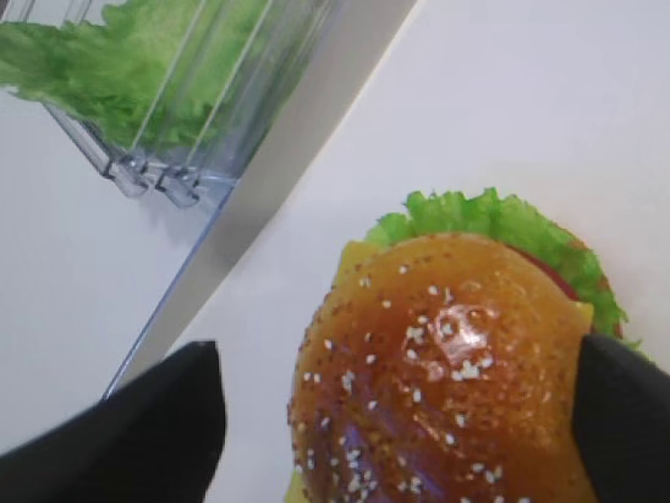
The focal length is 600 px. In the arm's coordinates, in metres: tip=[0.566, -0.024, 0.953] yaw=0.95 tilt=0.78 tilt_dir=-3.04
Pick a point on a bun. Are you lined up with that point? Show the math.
Bun: at (445, 416)
Going straight down, the gripper lands at: (427, 401)
Error right in the picture ≈ 0.004 m
Error up in the picture ≈ -0.003 m
Picture right, in the arm's axes = (cos(yaw), sin(yaw)) = (cos(0.95), sin(0.95)) = (0.582, 0.813)
Picture up, in the arm's axes = (-sin(yaw), cos(yaw)) = (-0.813, 0.582)
Move = error right * picture right + error up * picture up = 0.004 * (0.582, 0.813) + (-0.003) * (-0.813, 0.582) = (0.005, 0.002) m
Target = tip + move = (0.566, -0.024) + (0.005, 0.002) = (0.571, -0.022) m
Distance to move = sqrt(0.005^2 + 0.002^2) = 0.005 m
Lined up (within 0.02 m)? 0.005 < 0.02, so yes
